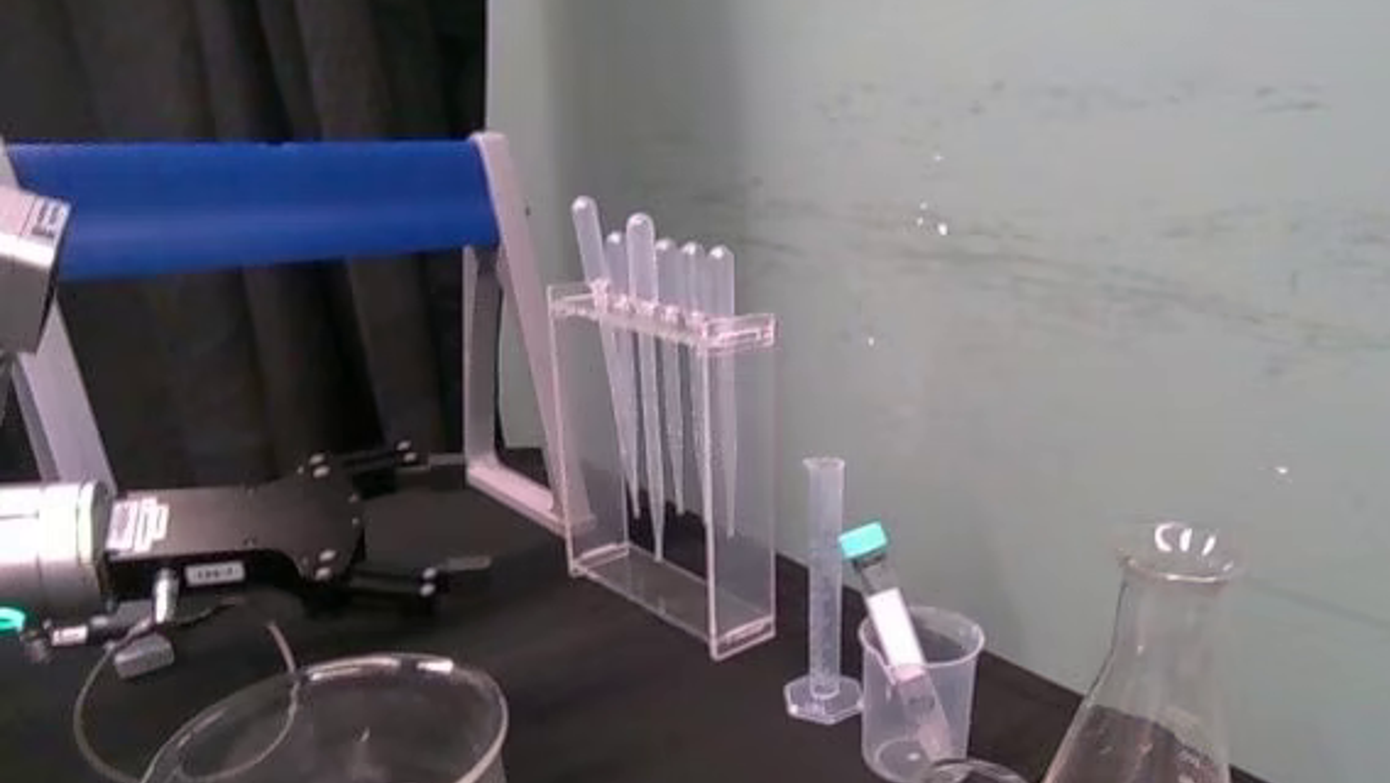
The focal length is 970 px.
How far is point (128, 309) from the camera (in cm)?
102.2
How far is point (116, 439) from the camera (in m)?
1.056
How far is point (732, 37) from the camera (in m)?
0.968
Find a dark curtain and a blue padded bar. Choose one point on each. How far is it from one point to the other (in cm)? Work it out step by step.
Dark curtain: pixel (223, 45), depth ≈ 91.7 cm
Blue padded bar: pixel (245, 204), depth ≈ 55.4 cm
Gap across the image ≈ 35.8 cm
Depth gap = 91.7 − 55.4 = 36.3 cm
Total distance = √(gap across the image² + depth gap²) = √(35.8² + 36.3²) = 51.0 cm
